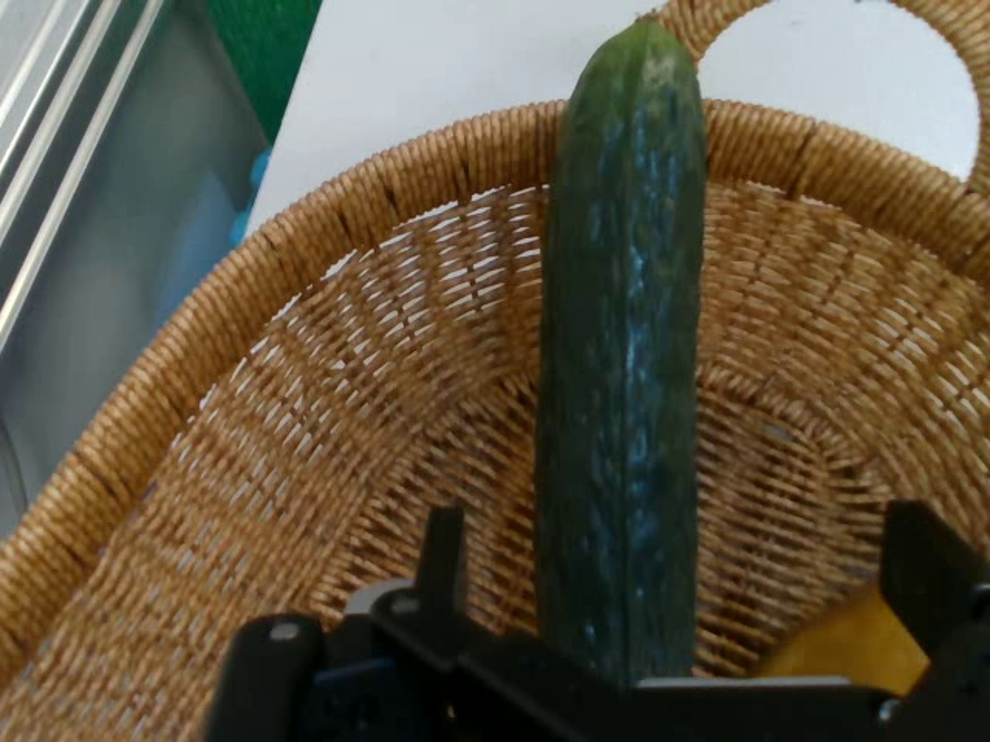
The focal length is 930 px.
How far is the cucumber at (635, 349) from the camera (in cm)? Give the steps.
Physical size ~ 3.7 cm
Opposite edges: (541, 347), (696, 351)
Size in pixels = sqrt((696 - 541)**2 + (351 - 347)**2) = 155 px
Distance = focal length * physical size / size in pixels = 930 * 3.7 / 155 = 22.2 cm
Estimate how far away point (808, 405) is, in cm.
28.4
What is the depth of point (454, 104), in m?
0.391
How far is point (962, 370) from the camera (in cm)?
26.0
